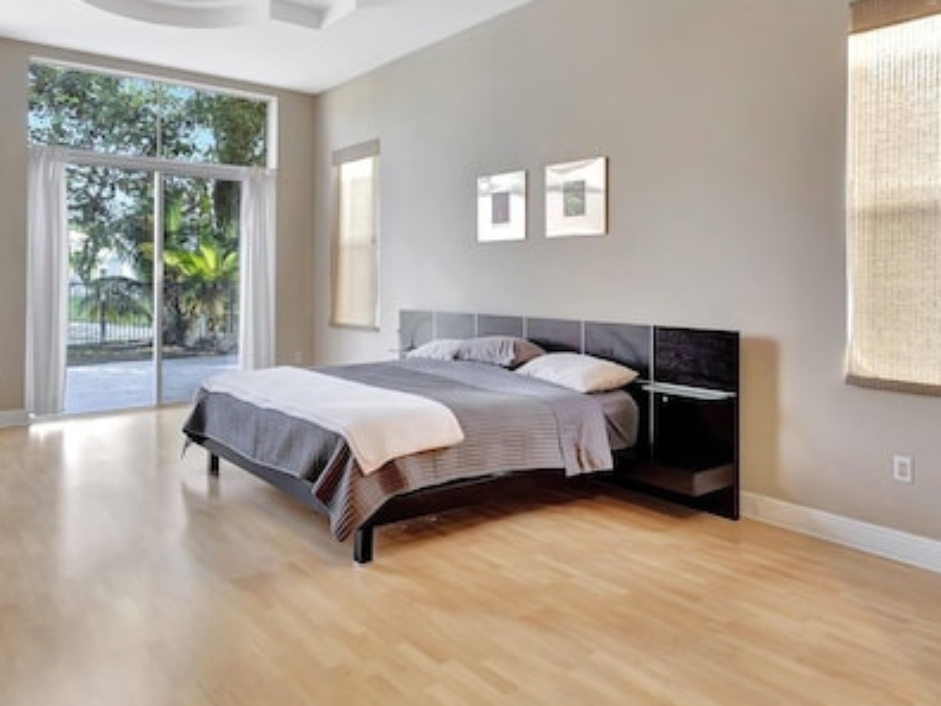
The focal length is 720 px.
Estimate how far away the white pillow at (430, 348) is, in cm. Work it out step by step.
Edge pixels: (406, 352), (459, 355)
Actual size ≈ 37.9 cm
Size in pixels = √((459 − 406)² + (355 − 352)²) = 53 px
Depth = focal length × actual size / size in pixels = 720 × 37.9 / 53 = 514.9 cm
